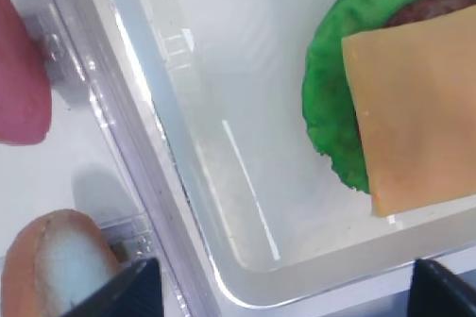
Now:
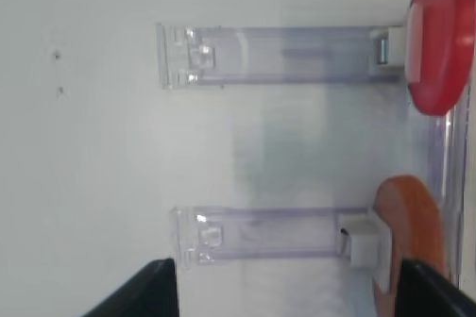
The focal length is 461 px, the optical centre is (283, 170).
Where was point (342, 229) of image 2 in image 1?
hidden
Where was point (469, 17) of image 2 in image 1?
out of view
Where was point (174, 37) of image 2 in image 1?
out of view
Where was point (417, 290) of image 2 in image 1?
on the gripper
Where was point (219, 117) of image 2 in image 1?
out of view
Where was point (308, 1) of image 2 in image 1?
out of view
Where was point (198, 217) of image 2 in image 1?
out of view
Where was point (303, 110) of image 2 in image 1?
out of view
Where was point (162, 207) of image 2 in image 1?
out of view
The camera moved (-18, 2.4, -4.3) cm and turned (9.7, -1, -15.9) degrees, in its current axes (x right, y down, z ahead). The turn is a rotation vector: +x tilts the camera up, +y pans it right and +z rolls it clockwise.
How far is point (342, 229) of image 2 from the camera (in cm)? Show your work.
In image 1: hidden, so can't triangulate
Depth by eye ~ 28.4 cm
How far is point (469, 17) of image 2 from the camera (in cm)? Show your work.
In image 1: out of view, so can't triangulate
Depth by eye ~ 20.8 cm
